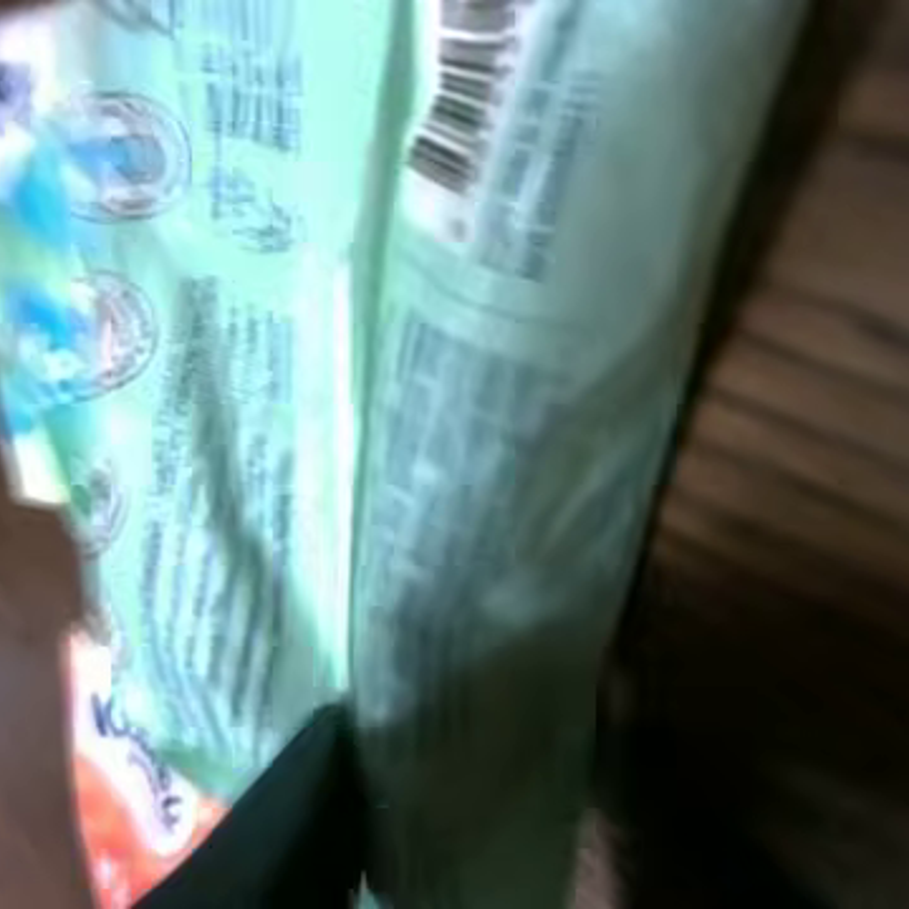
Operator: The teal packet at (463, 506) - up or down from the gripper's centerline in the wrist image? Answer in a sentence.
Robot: As shown by the wrist cam, the gripper reaches the teal packet at (463, 506) in aim by moving up.
